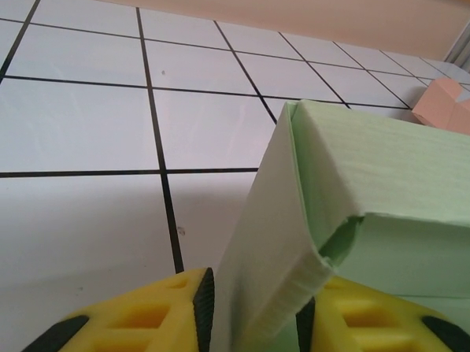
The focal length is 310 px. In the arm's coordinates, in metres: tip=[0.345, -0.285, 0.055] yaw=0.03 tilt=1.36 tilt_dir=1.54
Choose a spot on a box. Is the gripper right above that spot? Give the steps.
Box: pixel (268, 238)
Where the gripper would land: (255, 282)
Offset right in the picture ≈ -0.002 m
Offset up in the picture ≈ 0.002 m
Picture right, in the arm's axes = (cos(yaw), sin(yaw)) = (cos(0.03), sin(0.03)) = (1.000, 0.030)
Picture up, in the arm's axes = (-sin(yaw), cos(yaw)) = (-0.030, 1.000)
Move = offset right · picture right + offset up · picture up = -0.002 · (1.000, 0.030) + 0.002 · (-0.030, 1.000) = (-0.002, 0.002) m
New position = tip + move = (0.345, -0.285) + (-0.002, 0.002) = (0.343, -0.283) m
Length of the move = √((-0.002)² + 0.002²) = 0.003 m
Lined up (within 0.02 m)? 0.003 < 0.02, so yes
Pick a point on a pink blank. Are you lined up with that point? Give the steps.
Pink blank: pixel (461, 113)
Where the gripper would land: (255, 282)
Offset right in the picture ≈ 0.275 m
Offset up in the picture ≈ 0.287 m
Picture right, in the arm's axes = (cos(yaw), sin(yaw)) = (cos(0.03), sin(0.03)) = (1.000, 0.030)
Picture up, in the arm's axes = (-sin(yaw), cos(yaw)) = (-0.030, 1.000)
Move = offset right · picture right + offset up · picture up = 0.275 · (1.000, 0.030) + 0.287 · (-0.030, 1.000) = (0.266, 0.295) m
New position = tip + move = (0.345, -0.285) + (0.266, 0.295) = (0.611, 0.010) m
Length of the move = √(0.266² + 0.295²) = 0.397 m
Lined up (within 0.02 m)? 0.397 ≥ 0.02, so no
